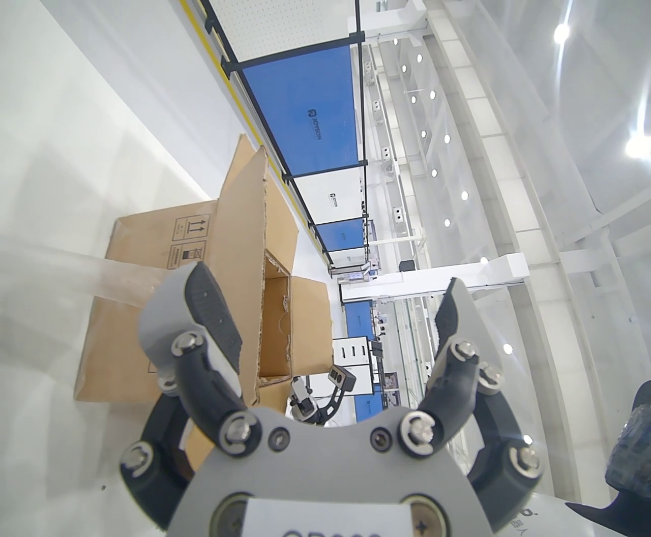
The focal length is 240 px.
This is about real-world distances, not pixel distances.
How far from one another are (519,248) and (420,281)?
6.323 feet

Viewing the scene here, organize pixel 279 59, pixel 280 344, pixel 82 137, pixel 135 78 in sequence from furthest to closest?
pixel 279 59, pixel 135 78, pixel 280 344, pixel 82 137

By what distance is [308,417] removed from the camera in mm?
486

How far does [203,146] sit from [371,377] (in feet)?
9.745

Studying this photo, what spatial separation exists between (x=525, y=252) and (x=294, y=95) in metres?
4.555

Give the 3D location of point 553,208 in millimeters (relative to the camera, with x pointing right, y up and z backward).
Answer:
(3933, 1073, -4108)

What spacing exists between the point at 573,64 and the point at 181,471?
5.453 metres

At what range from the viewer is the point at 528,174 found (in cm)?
435.3

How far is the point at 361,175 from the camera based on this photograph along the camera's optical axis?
3236 millimetres

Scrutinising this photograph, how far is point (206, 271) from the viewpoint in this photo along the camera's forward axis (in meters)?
0.105

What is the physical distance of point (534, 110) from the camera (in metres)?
3.946

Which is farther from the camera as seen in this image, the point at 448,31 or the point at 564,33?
the point at 448,31

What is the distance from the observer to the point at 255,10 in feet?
5.205

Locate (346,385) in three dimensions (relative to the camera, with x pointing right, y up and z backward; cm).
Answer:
(3.1, -24.8, -50.9)

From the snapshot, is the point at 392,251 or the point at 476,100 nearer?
the point at 476,100

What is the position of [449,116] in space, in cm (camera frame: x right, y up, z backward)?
(276.0, 358.2, -555.0)

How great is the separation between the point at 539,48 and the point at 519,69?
1.770ft

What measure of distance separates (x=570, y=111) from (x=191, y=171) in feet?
16.997

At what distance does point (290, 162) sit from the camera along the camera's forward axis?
9.753 ft

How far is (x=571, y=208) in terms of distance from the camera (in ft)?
12.319

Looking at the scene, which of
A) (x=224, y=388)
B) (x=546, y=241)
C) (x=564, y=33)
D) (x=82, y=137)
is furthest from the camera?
(x=546, y=241)

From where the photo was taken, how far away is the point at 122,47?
100.0 cm

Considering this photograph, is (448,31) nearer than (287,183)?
No
